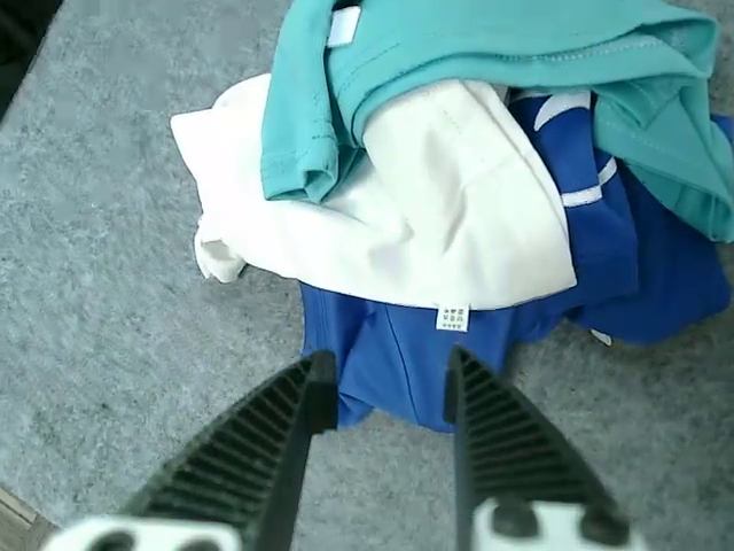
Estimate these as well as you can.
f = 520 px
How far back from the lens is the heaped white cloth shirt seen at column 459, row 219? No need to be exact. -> approximately 21 centimetres
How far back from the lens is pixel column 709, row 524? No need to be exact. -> approximately 24 centimetres
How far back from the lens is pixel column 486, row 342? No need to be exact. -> approximately 23 centimetres
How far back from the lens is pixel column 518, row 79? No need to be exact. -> approximately 19 centimetres
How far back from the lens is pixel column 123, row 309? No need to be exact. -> approximately 31 centimetres
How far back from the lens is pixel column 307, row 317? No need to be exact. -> approximately 28 centimetres
